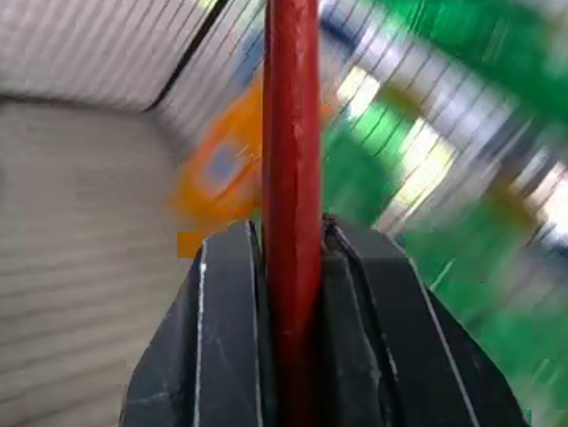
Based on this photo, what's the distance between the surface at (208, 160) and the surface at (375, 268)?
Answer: Approximately 38.0 centimeters.
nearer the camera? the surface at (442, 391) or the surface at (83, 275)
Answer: The surface at (442, 391).
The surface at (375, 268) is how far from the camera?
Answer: Approximately 7.7 centimeters.
